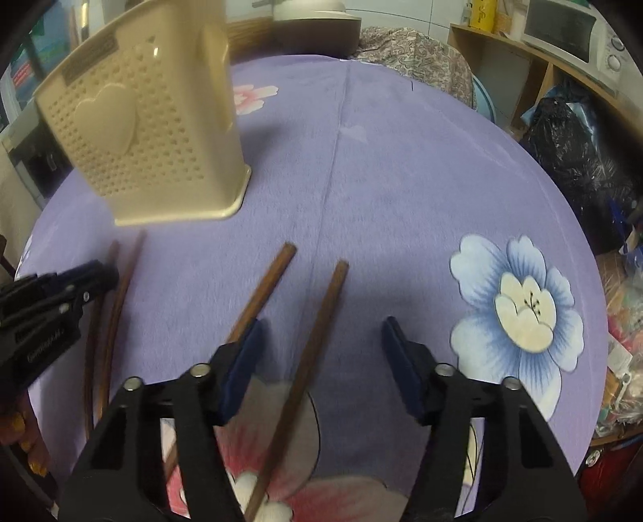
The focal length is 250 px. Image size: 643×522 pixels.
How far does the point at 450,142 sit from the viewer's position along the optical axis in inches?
8.89

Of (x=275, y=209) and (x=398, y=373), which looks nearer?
(x=398, y=373)

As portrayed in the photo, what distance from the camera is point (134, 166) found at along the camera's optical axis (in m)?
0.120

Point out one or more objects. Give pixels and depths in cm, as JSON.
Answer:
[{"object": "table", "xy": [402, 160], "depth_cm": 20.3}]

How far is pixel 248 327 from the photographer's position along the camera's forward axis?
0.345 feet

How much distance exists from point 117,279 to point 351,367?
0.561ft

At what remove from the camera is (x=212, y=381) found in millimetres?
69

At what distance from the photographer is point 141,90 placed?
7.7cm

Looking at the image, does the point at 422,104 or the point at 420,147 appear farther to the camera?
the point at 422,104

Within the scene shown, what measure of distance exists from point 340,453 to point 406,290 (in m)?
0.095

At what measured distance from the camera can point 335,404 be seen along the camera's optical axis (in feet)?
0.341

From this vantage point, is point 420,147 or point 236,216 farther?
point 420,147

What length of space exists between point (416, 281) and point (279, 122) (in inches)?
8.75

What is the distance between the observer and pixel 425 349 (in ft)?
0.293

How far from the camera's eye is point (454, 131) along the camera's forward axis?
9.51 inches

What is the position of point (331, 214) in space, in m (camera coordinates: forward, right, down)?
(0.167, 0.006, -0.030)

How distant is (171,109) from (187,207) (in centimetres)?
8.0

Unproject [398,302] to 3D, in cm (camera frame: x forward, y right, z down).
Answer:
(13.3, 4.2, 2.4)
